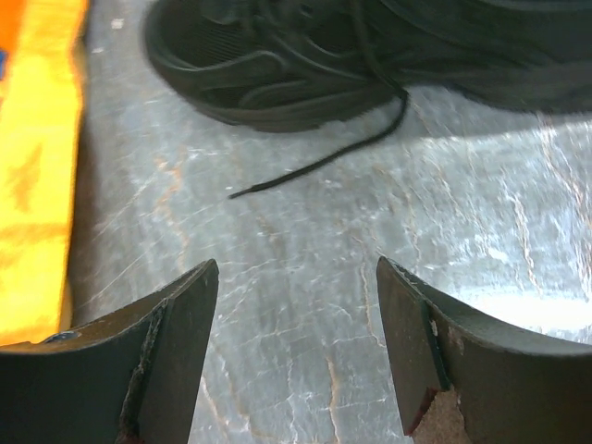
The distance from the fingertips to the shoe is 11 cm.
